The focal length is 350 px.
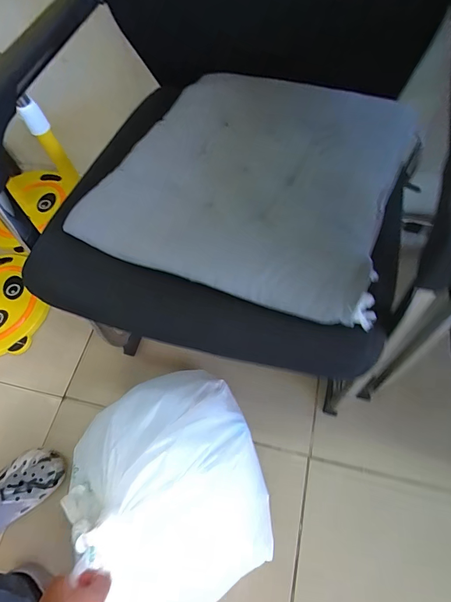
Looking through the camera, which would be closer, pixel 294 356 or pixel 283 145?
pixel 294 356

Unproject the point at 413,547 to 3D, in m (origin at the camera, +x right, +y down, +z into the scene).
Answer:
(0.376, 0.493, 0.704)

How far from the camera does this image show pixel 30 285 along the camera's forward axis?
51.7 cm

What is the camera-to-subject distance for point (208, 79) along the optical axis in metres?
0.618

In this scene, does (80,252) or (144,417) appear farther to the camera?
(144,417)

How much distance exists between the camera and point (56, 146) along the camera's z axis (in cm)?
75.9

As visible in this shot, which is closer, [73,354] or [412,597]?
[412,597]

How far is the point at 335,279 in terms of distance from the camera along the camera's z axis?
1.297 feet

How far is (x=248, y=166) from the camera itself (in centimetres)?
51.8

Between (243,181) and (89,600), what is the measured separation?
592 mm

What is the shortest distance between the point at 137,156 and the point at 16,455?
711 mm

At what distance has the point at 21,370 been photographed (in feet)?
3.021

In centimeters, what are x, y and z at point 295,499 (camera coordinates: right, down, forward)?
(15.0, 42.3, 75.0)

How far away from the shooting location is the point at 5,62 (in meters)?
0.600

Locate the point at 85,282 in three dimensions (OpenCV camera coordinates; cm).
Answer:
(-19.5, -2.6, 49.2)

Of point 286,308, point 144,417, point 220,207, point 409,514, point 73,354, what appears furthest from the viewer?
point 73,354

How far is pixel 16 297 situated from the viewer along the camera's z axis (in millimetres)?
1001

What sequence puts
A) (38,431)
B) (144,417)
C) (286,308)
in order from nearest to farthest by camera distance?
1. (286,308)
2. (144,417)
3. (38,431)

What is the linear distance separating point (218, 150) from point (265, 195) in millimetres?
123

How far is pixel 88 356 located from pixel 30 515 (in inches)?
14.61

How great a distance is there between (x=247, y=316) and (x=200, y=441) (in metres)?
0.297

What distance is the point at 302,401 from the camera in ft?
2.598

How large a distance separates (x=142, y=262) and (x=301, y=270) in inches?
8.12
